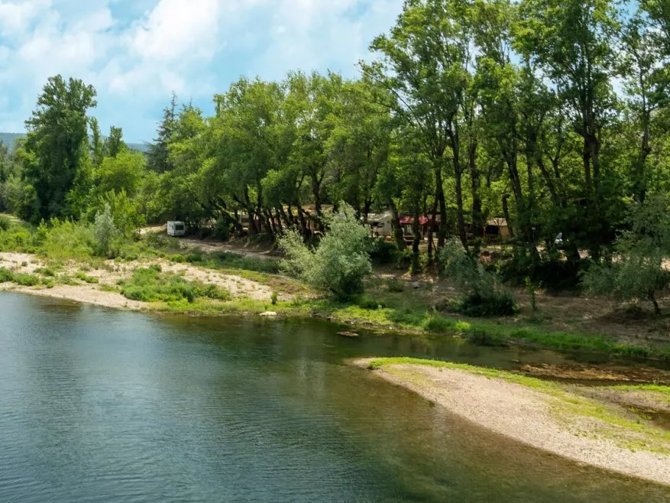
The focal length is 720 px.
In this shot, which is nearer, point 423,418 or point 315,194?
point 423,418

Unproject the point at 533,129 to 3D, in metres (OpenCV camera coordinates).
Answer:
(12.03, -7.58, 46.08)

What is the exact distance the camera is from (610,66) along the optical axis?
43.7m

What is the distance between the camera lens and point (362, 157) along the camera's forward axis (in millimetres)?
55294

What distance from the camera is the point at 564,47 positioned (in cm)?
4235

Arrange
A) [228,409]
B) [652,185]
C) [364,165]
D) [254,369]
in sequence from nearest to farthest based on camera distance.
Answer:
[228,409]
[254,369]
[652,185]
[364,165]

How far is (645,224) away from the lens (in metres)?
39.1

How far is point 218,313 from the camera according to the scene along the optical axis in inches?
1751

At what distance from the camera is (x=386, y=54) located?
48.8 metres

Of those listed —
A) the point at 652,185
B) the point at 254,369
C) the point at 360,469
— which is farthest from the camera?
the point at 652,185

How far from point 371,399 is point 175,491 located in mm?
10954

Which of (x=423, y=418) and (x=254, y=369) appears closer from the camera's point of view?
(x=423, y=418)

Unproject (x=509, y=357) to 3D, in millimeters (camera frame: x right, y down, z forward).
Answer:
(8099, 4938, 35940)

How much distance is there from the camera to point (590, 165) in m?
47.1

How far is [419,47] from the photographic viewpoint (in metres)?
47.7

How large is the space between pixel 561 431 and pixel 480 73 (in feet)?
86.9

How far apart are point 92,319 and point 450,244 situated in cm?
2266

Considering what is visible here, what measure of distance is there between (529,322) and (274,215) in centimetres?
3705

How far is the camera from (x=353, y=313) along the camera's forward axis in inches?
1778

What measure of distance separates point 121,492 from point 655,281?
3060 cm

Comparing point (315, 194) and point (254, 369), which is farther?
point (315, 194)

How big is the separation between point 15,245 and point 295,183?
27.5m

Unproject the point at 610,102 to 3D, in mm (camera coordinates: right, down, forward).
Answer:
(15944, -8802, 44477)
